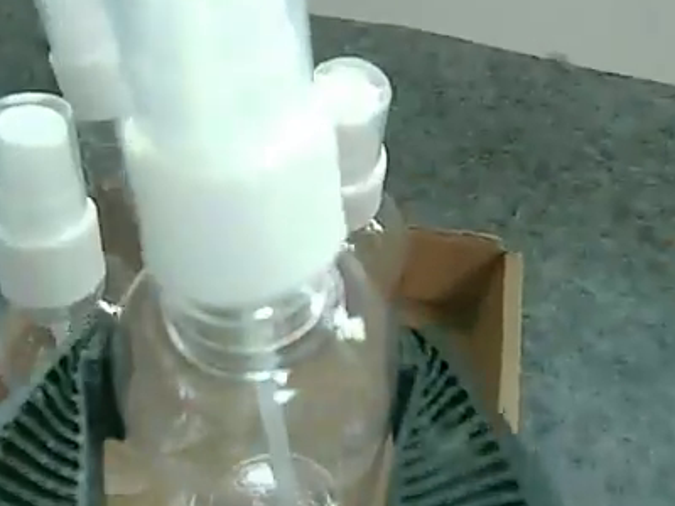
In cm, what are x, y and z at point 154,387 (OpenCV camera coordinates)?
(-2.4, 1.7, 9.8)

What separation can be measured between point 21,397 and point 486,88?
0.972 feet

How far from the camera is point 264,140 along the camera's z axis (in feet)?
0.22

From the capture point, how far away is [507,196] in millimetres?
319

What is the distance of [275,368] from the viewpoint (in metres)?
0.09

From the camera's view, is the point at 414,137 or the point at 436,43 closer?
the point at 414,137

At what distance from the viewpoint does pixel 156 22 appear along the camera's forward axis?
0.204ft

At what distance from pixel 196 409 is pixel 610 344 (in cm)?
21.9

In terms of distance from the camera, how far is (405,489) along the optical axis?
9.3 centimetres

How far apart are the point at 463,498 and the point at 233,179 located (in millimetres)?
46

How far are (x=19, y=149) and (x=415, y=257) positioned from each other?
15.7 centimetres

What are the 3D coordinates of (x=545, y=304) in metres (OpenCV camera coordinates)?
(0.077, 0.019, 0.291)

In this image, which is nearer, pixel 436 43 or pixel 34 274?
pixel 34 274

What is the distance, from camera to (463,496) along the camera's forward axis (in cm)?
9.0

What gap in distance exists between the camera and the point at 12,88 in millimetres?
343

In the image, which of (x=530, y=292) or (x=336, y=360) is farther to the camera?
(x=530, y=292)

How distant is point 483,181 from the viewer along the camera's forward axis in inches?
12.72

